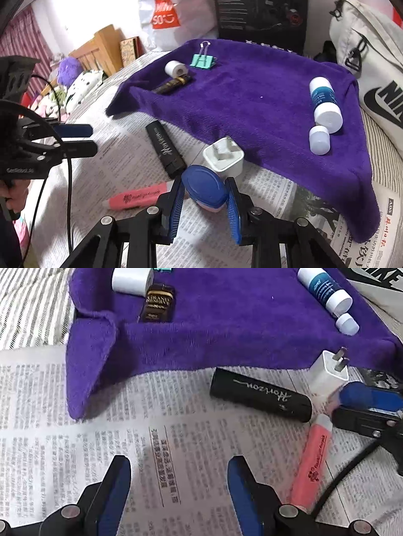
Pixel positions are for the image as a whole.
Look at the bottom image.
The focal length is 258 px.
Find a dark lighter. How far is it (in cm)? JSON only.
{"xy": [158, 309], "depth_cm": 20.0}
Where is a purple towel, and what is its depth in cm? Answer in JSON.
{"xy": [225, 307], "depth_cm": 23.2}
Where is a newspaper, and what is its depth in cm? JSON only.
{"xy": [57, 424], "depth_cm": 15.1}
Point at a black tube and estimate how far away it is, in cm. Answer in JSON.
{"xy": [261, 395], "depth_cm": 17.6}
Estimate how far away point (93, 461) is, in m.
0.144
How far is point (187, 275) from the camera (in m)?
0.254
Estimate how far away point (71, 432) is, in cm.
15.0
